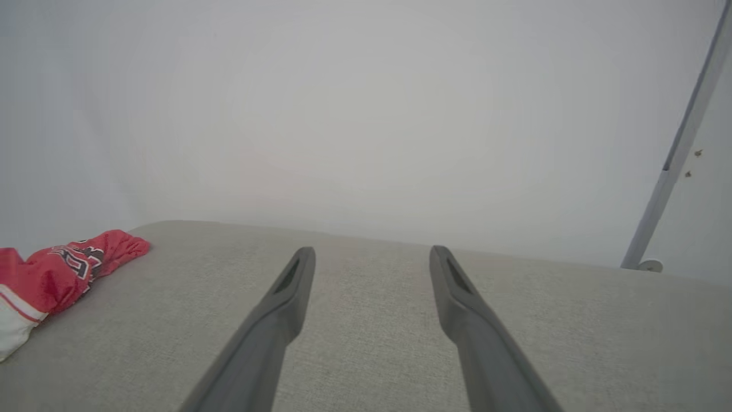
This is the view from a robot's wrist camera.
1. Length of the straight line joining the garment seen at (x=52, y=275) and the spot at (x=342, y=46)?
529 mm
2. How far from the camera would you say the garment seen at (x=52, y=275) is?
329 mm
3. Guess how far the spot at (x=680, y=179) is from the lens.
488 mm
